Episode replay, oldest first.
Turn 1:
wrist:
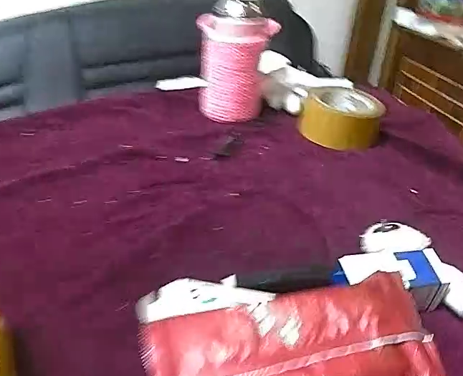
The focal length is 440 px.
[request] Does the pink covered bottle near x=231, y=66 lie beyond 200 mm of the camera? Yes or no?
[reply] yes
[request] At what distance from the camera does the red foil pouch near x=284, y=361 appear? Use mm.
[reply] 222 mm
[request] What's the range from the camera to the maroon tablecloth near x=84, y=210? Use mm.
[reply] 414 mm
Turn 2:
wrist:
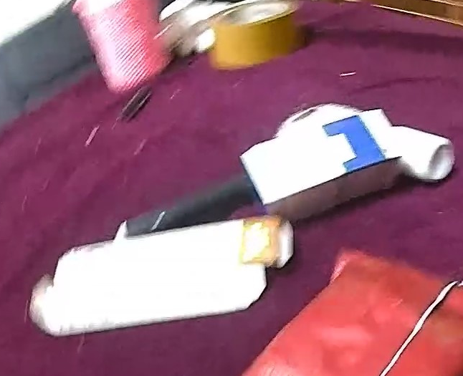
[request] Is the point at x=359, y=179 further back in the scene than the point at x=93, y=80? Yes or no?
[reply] no
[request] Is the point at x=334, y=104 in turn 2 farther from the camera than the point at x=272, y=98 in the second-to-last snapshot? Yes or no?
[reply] no
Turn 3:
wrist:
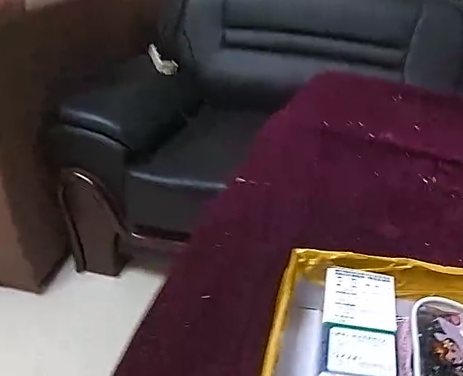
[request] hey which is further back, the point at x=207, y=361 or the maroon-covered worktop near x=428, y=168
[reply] the maroon-covered worktop near x=428, y=168
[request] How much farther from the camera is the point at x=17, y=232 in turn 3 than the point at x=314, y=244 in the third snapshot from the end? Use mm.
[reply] 837 mm
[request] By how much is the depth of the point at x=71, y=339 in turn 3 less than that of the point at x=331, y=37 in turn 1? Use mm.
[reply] 769 mm
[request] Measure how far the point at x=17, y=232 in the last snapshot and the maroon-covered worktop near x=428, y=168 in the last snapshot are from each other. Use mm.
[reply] 1161 mm
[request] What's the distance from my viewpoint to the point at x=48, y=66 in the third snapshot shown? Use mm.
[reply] 1156 mm
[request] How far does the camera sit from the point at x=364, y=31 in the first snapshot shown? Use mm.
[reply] 1697 mm
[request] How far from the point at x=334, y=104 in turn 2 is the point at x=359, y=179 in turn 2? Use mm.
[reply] 149 mm
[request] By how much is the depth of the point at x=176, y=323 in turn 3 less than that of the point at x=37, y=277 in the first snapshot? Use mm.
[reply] 77 mm
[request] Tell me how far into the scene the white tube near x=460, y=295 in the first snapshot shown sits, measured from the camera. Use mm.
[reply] 280 mm
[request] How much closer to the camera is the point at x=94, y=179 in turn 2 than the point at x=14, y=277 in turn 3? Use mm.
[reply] 971 mm
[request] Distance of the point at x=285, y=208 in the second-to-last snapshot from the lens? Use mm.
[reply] 228 mm
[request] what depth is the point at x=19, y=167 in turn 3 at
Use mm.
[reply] 1156 mm
